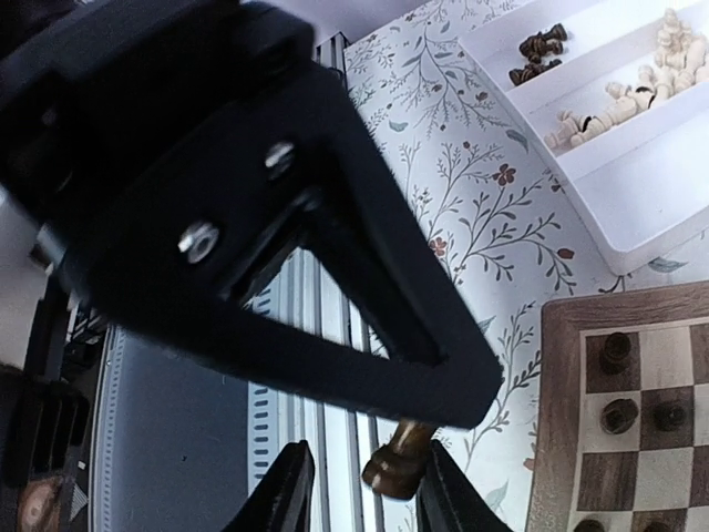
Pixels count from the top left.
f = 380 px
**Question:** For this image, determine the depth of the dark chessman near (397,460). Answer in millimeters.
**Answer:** 78 millimeters

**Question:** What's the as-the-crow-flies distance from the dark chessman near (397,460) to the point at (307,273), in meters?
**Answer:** 0.277 meters

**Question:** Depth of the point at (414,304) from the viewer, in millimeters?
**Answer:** 73 millimeters

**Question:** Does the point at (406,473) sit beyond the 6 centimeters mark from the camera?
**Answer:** yes

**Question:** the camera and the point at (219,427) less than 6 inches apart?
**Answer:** no

